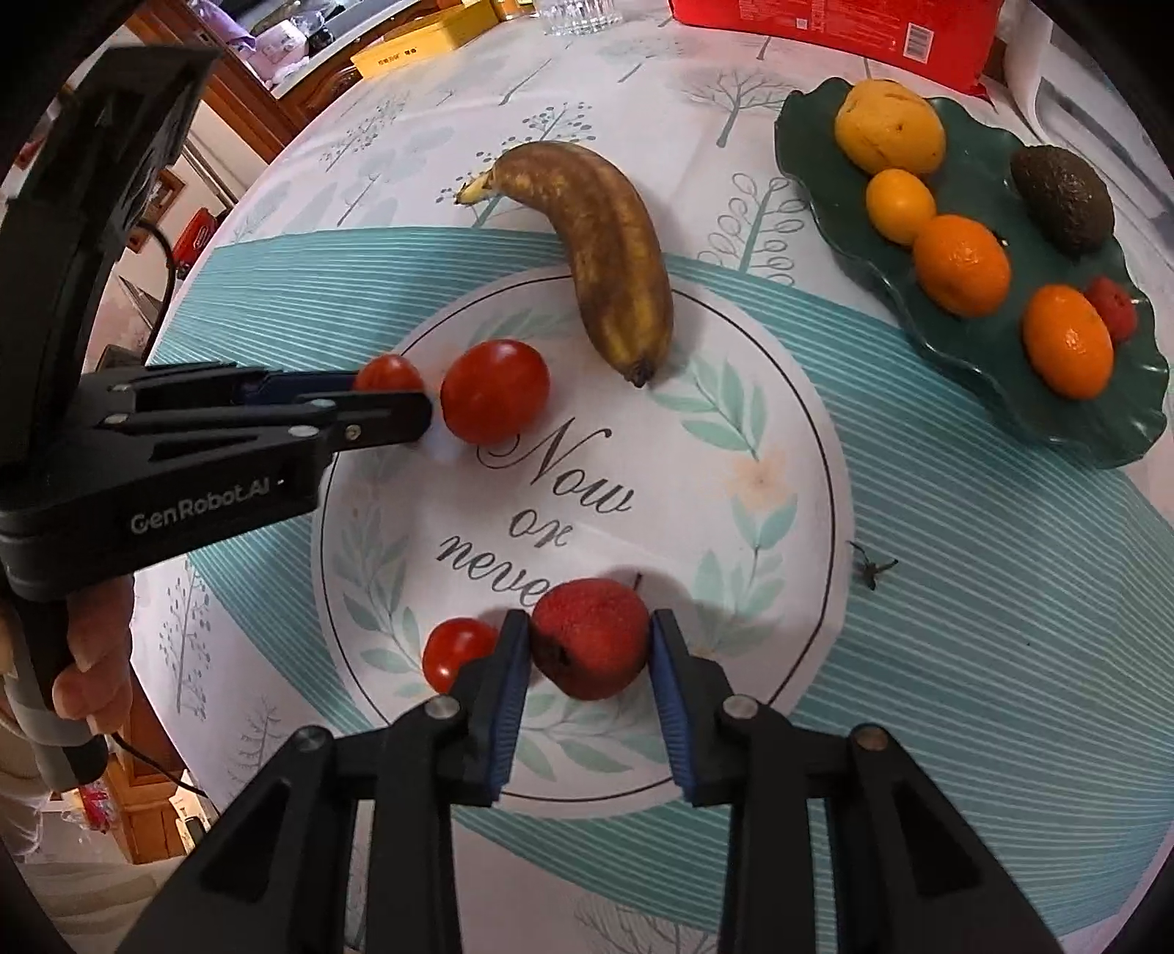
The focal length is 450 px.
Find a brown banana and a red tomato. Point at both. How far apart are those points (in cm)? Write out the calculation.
Brown banana: at (593, 207), depth: about 13.0 cm
Red tomato: at (495, 389), depth: about 13.3 cm
Offset across the image: about 7.4 cm
Depth offset = 13.3 - 13.0 = 0.3 cm
Total distance = sqrt(offset across the image^2 + depth offset^2) = sqrt(7.4^2 + 0.3^2) = 7.4 cm
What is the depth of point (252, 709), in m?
0.161
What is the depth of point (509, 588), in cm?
14.4
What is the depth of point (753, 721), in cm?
7.2
